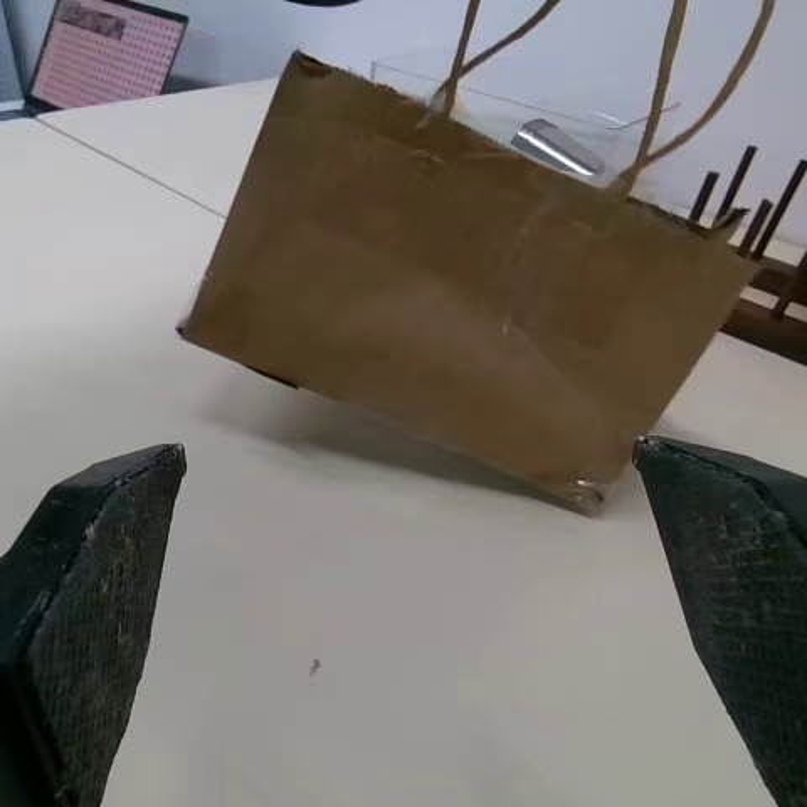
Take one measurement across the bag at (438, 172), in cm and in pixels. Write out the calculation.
Real size ≈ 19.5 cm
Edges: (273, 101), (735, 299)
Size in the image = sqrt((735 - 273)^2 + (299 - 101)^2) = 503 px
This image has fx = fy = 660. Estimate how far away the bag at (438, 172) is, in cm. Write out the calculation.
Depth = focal length * real size / size in the image = 660 * 19.5 / 503 = 25.6 cm
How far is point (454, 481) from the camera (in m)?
0.306
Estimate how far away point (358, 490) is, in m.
0.296
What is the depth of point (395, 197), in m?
0.252
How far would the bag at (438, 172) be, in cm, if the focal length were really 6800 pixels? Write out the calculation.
Depth = focal length * real size / size in the image = 6800 * 19.5 / 503 = 263.6 cm
